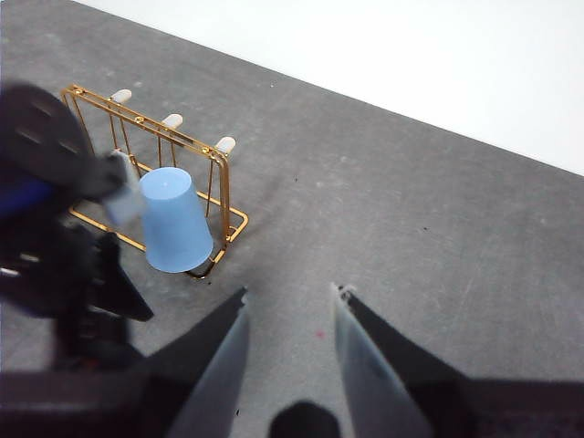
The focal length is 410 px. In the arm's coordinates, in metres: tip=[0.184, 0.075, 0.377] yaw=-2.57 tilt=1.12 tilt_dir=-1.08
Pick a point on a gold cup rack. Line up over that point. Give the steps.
Gold cup rack: at (139, 120)
Spot straight below the gripper: below the picture
Gap right in the picture ~ -0.153 m
Gap up in the picture ~ 0.323 m
Picture right, in the arm's axes = (cos(yaw), sin(yaw)) = (cos(-2.57), sin(-2.57)) = (-0.841, -0.541)
Picture up, in the arm's axes = (-sin(yaw), cos(yaw)) = (0.541, -0.841)
Move = gap right * picture right + gap up * picture up = -0.153 * (-0.841, -0.541) + 0.323 * (0.541, -0.841) = (0.303, -0.189) m
New position = tip + move = (0.184, 0.075) + (0.303, -0.189) = (0.487, -0.114) m
Length of the move = sqrt(0.303**2 + (-0.189)**2) = 0.357 m
Lined up to begin with (within 0.02 m)? 0.357 >= 0.02, so no
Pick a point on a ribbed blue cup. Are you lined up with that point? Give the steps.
Ribbed blue cup: at (175, 222)
Spot straight below the gripper: below the picture
Gap right in the picture ~ -0.096 m
Gap up in the picture ~ 0.227 m
Picture right, in the arm's axes = (cos(yaw), sin(yaw)) = (cos(-2.57), sin(-2.57)) = (-0.841, -0.541)
Picture up, in the arm's axes = (-sin(yaw), cos(yaw)) = (0.541, -0.841)
Move = gap right * picture right + gap up * picture up = -0.096 * (-0.841, -0.541) + 0.227 * (0.541, -0.841) = (0.204, -0.139) m
New position = tip + move = (0.184, 0.075) + (0.204, -0.139) = (0.388, -0.064) m
Length of the move = sqrt(0.204**2 + (-0.139)**2) = 0.247 m
Lined up (within 0.02 m)? 0.247 >= 0.02, so no
